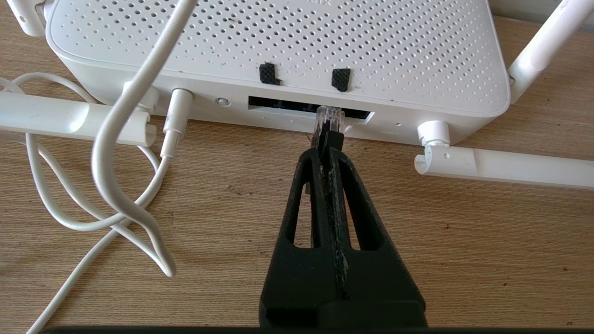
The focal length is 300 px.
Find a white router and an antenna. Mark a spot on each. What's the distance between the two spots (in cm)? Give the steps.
White router: at (392, 59), depth ~ 13.6 cm
Antenna: at (545, 50), depth ~ 14.2 cm
Offset in the image plane ~ 7.4 cm
Depth offset = 14.2 - 13.6 = 0.6 cm
Distance = sqrt(offset in the image plane**2 + depth offset**2) = sqrt(7.4**2 + 0.6**2) = 7.4 cm
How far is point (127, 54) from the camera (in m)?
0.120
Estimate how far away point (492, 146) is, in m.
0.174
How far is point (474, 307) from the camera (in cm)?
13.9
